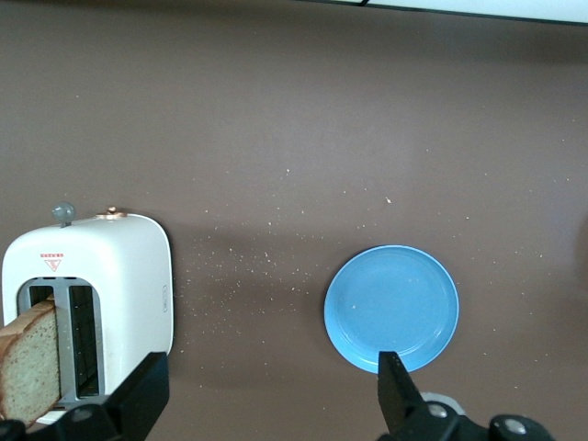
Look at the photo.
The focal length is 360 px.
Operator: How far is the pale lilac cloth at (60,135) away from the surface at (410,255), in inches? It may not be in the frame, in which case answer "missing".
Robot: missing
Operator: What's the z-distance of the surface at (498,99) from the camera, in inches?
Robot: Approx. 20.1 in
Operator: between the surface at (510,39) and the surface at (87,263) which is further from camera
Robot: The surface at (510,39)
